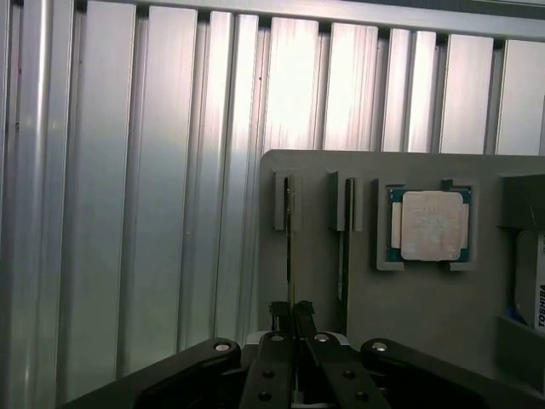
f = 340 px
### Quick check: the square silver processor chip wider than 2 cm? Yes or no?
yes

